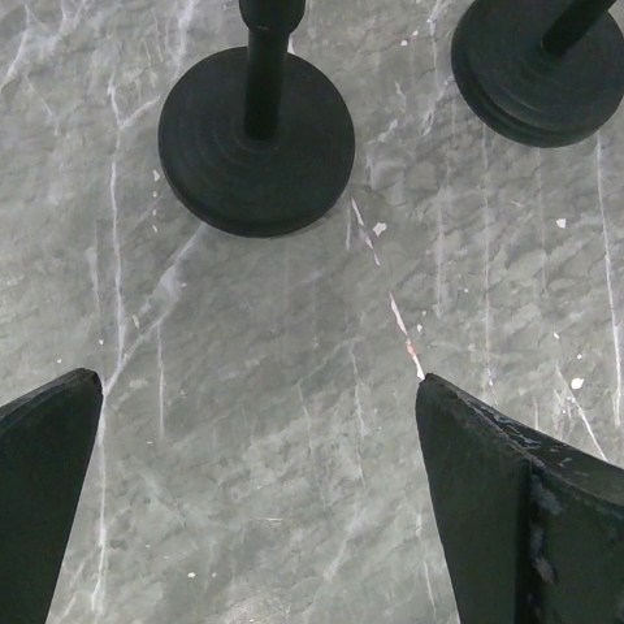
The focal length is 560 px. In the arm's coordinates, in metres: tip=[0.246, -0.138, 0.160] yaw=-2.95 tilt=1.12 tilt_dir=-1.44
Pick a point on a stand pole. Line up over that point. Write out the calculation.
Stand pole: pixel (562, 38)
Spot straight below the gripper: (231, 412)
Offset right in the image ~ 0.181 m
Offset up in the image ~ 0.211 m
Image right, in the arm's axes = (cos(yaw), sin(yaw)) = (cos(-2.95), sin(-2.95)) = (-0.982, -0.190)
Image up, in the arm's axes = (-sin(yaw), cos(yaw)) = (0.190, -0.982)
Move = offset right * image right + offset up * image up = 0.181 * (-0.982, -0.190) + 0.211 * (0.190, -0.982) = (-0.138, -0.242) m
Target = tip + move = (0.246, -0.138) + (-0.138, -0.242) = (0.108, -0.380) m
Distance to move = sqrt((-0.138)**2 + (-0.242)**2) = 0.279 m
Lined up to begin with (within 0.02 m)? 0.279 >= 0.02, so no
